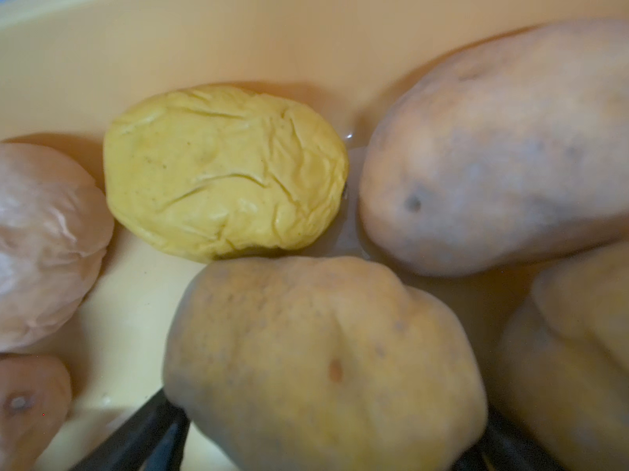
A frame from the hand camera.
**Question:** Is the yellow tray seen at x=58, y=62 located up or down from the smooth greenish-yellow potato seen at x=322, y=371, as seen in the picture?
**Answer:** up

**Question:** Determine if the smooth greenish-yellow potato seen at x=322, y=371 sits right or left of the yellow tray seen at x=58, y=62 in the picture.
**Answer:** right

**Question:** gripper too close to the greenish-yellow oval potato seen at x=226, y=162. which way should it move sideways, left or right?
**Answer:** right

